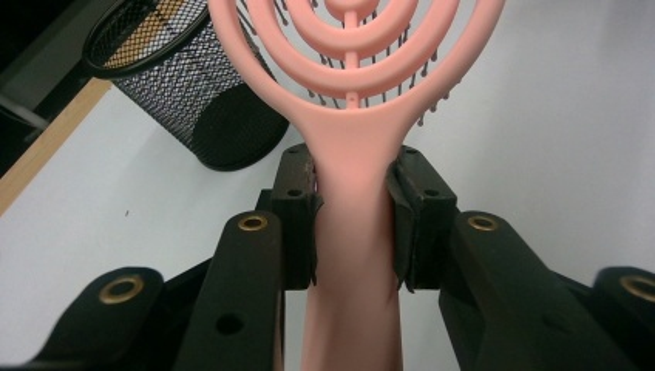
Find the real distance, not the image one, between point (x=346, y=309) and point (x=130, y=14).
21.1 centimetres
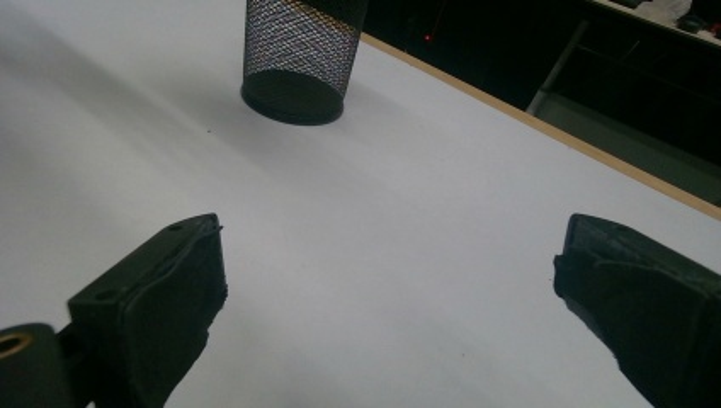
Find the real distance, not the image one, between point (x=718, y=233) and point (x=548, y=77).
137.5 centimetres
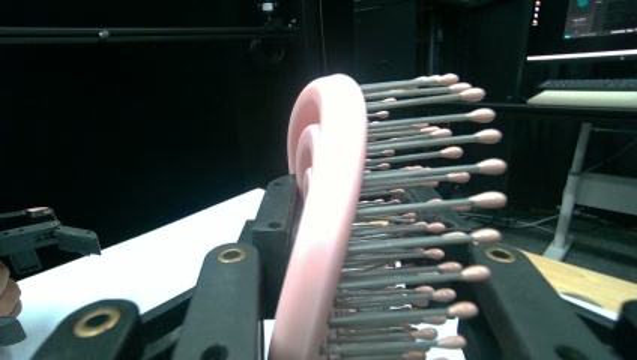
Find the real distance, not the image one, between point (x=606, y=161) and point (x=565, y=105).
68.7 centimetres
